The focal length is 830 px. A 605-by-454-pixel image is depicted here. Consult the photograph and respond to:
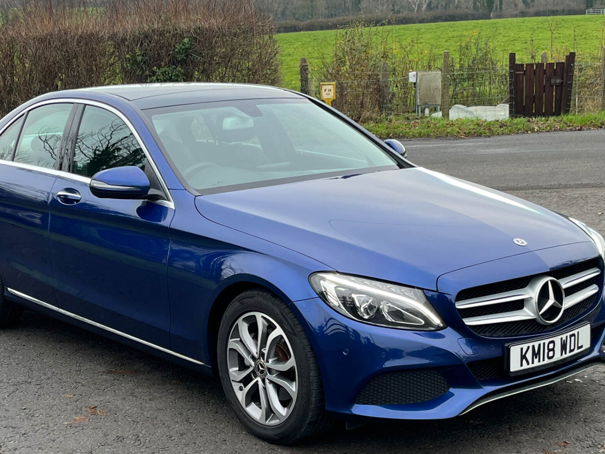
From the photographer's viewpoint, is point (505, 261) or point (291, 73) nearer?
point (505, 261)

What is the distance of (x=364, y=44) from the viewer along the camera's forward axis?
20.6m

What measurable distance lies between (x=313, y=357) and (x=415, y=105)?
18.1m

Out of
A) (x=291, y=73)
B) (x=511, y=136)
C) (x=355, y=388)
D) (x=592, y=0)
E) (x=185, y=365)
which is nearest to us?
(x=355, y=388)

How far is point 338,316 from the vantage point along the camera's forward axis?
3.47 m

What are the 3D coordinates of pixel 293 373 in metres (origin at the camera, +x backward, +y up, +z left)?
(-3.75, -0.66, 0.04)

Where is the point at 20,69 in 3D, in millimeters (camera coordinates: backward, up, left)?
(-19173, 3654, 6526)

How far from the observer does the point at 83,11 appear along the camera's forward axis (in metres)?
20.5

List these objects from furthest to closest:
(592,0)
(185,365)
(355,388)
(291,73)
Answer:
(592,0) > (291,73) > (185,365) > (355,388)

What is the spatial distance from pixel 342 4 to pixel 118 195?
6579 cm

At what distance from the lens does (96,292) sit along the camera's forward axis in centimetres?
474

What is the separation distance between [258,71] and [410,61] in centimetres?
420

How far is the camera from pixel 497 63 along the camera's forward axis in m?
21.7

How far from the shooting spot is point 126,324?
15.1 feet

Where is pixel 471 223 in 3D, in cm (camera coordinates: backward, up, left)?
(-396, 2, -79)

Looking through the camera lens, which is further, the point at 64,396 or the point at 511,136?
the point at 511,136

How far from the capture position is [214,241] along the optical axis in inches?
157

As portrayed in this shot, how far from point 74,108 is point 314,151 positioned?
5.08 ft

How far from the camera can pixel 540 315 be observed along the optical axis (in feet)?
12.0

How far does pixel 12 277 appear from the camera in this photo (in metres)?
5.50

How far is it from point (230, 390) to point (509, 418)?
4.49ft

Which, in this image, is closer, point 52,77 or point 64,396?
point 64,396

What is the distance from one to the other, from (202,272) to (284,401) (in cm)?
73
